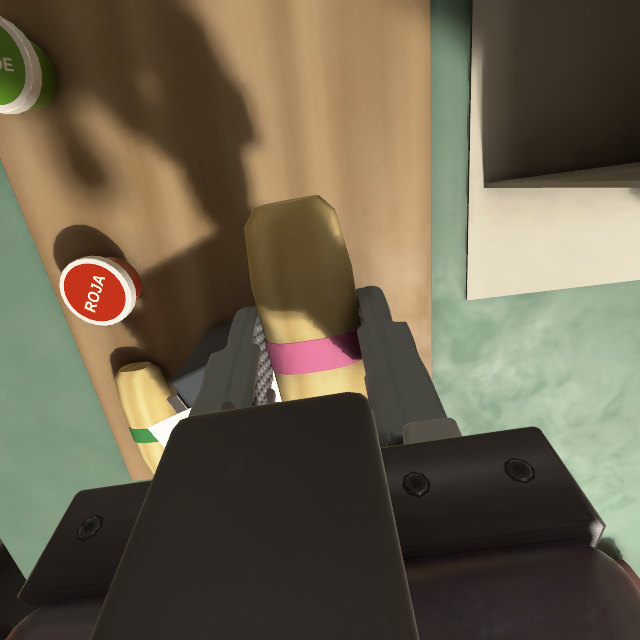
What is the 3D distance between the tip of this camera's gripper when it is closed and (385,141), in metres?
0.152

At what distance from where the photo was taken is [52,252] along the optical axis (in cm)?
27.0

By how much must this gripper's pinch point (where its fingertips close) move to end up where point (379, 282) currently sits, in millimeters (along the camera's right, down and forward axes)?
(48, -30, 118)

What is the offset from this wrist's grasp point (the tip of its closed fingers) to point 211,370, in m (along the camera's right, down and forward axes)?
(-0.032, 0.015, -0.040)

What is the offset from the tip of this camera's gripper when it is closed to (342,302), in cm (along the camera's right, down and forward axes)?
(1.1, -0.8, -2.1)

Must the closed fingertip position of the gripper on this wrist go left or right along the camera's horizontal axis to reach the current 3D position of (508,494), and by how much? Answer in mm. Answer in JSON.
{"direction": "right", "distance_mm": 34}

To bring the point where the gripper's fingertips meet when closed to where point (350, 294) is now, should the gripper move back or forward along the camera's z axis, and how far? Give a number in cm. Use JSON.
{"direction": "back", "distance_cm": 2.0}

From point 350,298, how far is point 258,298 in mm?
35

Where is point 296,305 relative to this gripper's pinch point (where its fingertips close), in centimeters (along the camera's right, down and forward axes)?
(-0.6, -0.7, -2.3)

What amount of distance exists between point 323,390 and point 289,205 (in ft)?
0.241

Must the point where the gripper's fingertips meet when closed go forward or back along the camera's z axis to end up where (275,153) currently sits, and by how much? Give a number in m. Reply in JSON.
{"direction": "forward", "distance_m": 0.085}

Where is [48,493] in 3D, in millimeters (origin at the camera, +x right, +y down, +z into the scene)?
(-277, 177, 373)

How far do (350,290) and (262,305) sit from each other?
0.111 feet

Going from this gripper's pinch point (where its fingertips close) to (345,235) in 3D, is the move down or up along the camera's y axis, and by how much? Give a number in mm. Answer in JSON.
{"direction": "up", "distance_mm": 63}

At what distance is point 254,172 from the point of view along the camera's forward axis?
0.248 metres

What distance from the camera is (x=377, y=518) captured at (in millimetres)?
39

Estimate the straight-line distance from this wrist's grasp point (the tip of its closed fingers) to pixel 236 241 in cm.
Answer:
13.5

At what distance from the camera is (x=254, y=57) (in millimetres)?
223

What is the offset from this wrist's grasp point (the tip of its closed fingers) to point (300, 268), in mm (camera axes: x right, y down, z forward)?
(-4, -20, -28)

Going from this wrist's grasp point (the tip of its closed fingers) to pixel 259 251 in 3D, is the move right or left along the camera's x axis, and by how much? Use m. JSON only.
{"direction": "left", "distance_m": 0.019}
